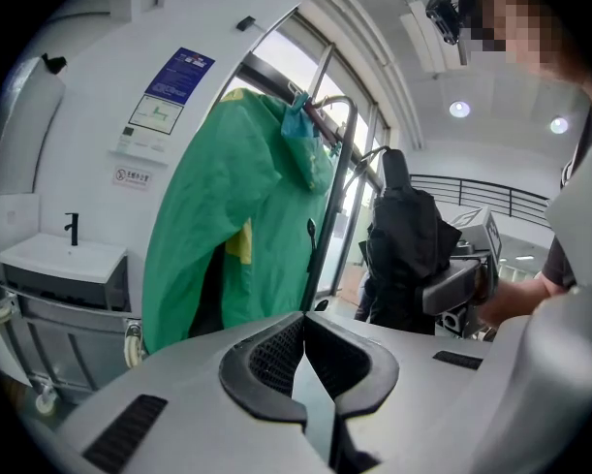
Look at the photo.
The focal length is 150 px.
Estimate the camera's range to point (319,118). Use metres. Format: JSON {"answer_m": 0.34}
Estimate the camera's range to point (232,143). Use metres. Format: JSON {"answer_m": 0.19}
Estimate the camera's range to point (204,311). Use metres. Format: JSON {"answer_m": 0.25}
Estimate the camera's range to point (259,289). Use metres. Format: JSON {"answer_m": 0.33}
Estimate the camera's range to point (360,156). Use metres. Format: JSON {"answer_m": 2.36}
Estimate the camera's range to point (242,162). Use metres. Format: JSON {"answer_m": 0.21}
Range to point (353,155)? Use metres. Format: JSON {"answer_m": 2.22}
